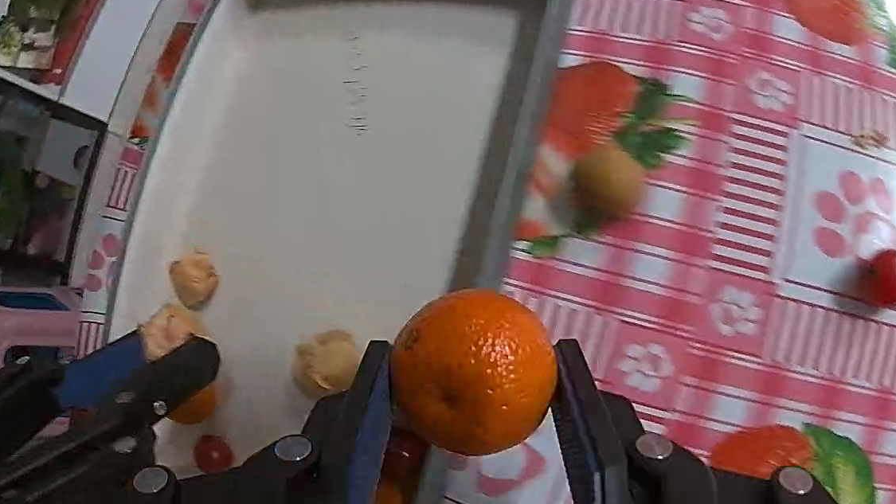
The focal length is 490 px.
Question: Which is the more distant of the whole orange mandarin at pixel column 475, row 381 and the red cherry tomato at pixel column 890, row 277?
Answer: The red cherry tomato.

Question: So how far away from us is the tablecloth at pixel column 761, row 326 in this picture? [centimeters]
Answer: 16.2 cm.

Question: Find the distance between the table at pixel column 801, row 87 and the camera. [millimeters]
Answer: 171 mm.

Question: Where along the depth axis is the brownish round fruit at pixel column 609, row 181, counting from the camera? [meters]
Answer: 0.171 m.

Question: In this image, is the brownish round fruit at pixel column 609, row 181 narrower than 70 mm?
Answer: Yes.

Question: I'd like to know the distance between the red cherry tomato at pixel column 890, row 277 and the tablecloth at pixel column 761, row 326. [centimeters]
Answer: 5.7 cm.

